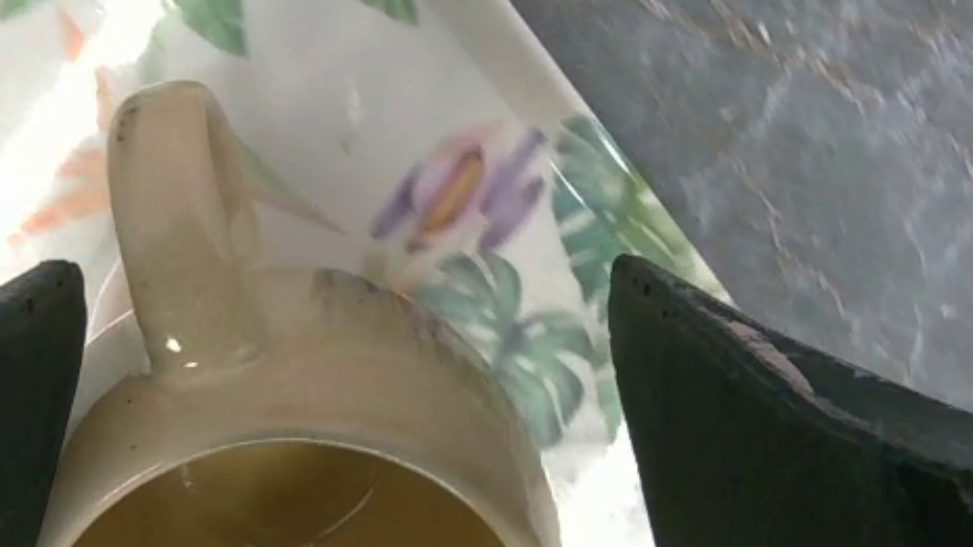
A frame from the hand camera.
- how far from the tan cup are the gripper tips right now
Measure in inches. Leave out the unit.
= 2.5
